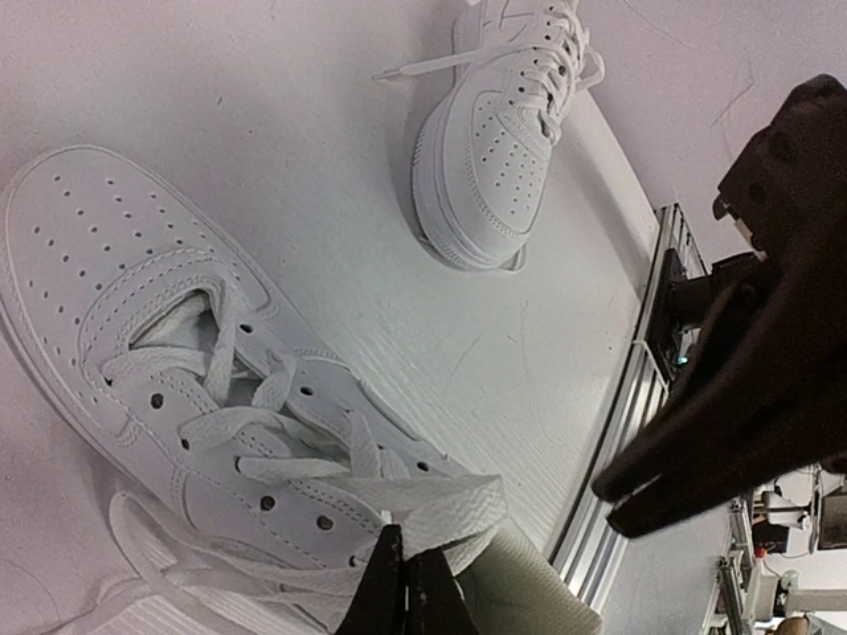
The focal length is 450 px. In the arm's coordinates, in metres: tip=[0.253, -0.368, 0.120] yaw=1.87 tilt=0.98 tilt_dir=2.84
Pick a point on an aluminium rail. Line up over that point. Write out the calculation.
Aluminium rail: pixel (650, 397)
Going straight down, the gripper lands at: (244, 488)
Gap right in the image ≈ 0.410 m
Gap up in the image ≈ 0.062 m
Image right, in the arm's axes = (cos(yaw), sin(yaw)) = (cos(1.87), sin(1.87)) = (-0.295, 0.956)
Image up, in the arm's axes = (-sin(yaw), cos(yaw)) = (-0.956, -0.295)
Move = gap right · image right + gap up · image up = 0.410 · (-0.295, 0.956) + 0.062 · (-0.956, -0.295) = (-0.180, 0.374) m
Target = tip + move = (0.253, -0.368) + (-0.180, 0.374) = (0.073, 0.006) m
Distance to move = √((-0.180)² + 0.374²) = 0.415 m
Lined up already (within 0.02 m)? 0.415 ≥ 0.02, so no
